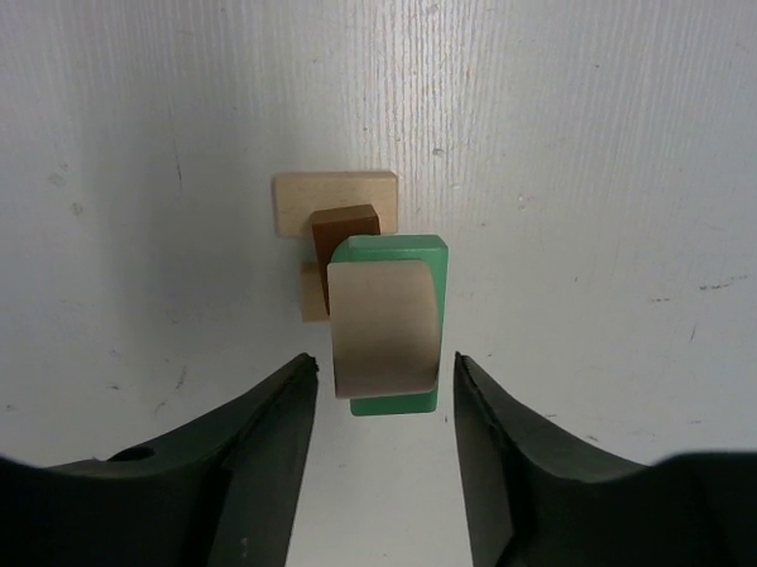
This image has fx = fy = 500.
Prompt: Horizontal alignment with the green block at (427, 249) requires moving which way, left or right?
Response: right

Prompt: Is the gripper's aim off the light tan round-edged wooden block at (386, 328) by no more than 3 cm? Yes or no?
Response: Yes.

